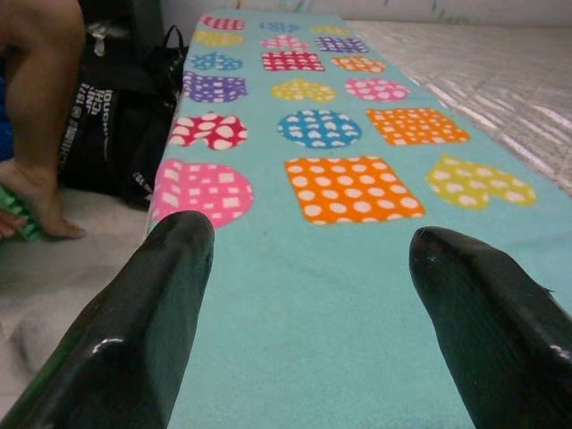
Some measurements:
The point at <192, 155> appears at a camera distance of 48 cm.
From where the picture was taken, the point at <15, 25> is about 66 cm away.
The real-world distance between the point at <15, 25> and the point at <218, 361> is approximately 75 cm.
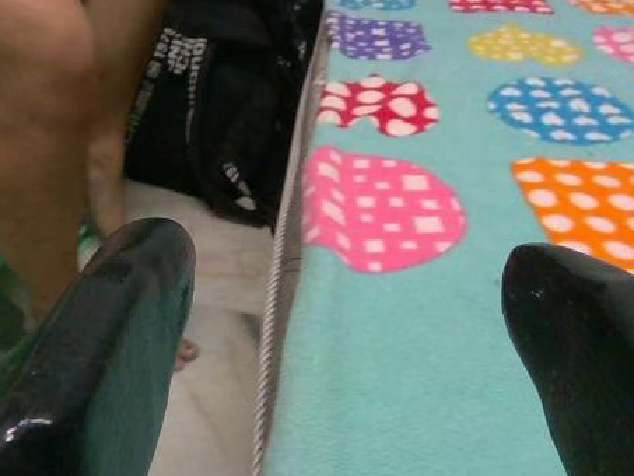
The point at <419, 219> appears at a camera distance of 38 cm.
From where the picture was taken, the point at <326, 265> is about 33 cm away.
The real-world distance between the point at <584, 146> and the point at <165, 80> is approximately 78 cm.
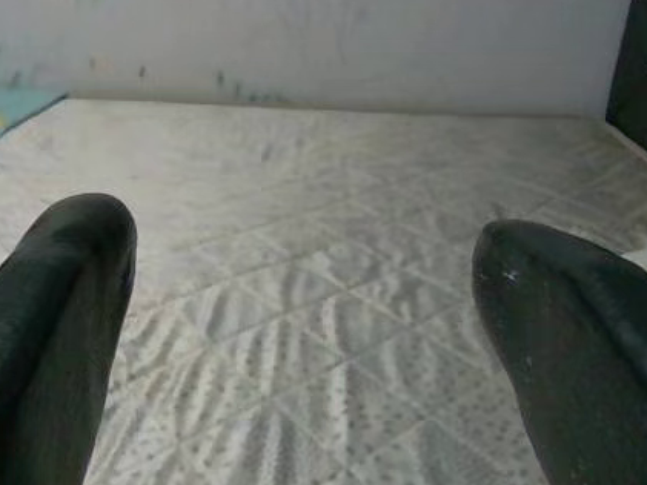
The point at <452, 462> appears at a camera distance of 54 cm.
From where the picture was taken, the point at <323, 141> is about 121 cm away.
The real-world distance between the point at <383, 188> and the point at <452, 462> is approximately 56 cm.
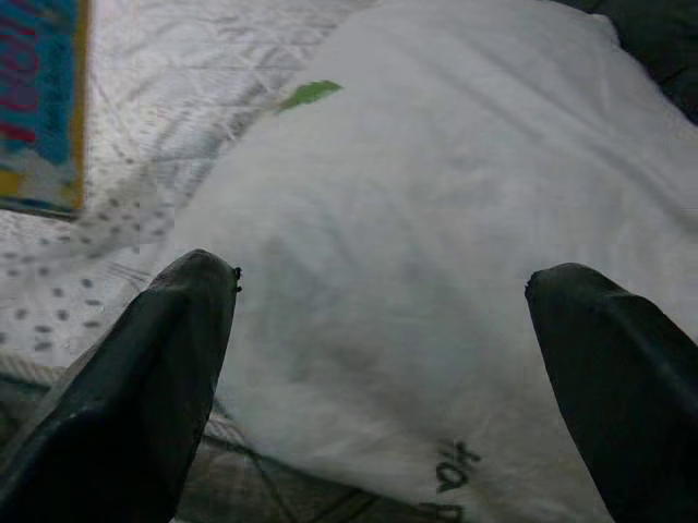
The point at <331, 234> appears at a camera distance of 20 cm.
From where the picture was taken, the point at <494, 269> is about 18 cm away.
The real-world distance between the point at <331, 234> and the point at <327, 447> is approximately 10 cm.
